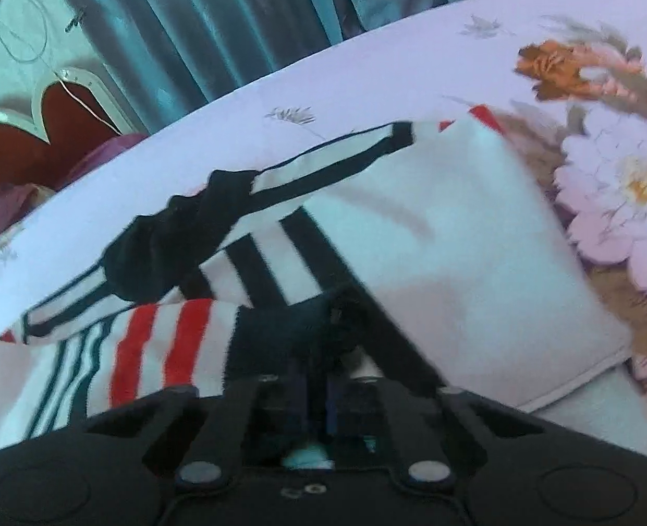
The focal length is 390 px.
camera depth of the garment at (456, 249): 173 mm
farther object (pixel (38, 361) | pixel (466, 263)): pixel (38, 361)
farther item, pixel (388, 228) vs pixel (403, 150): pixel (403, 150)
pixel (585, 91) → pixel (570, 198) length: 122 mm
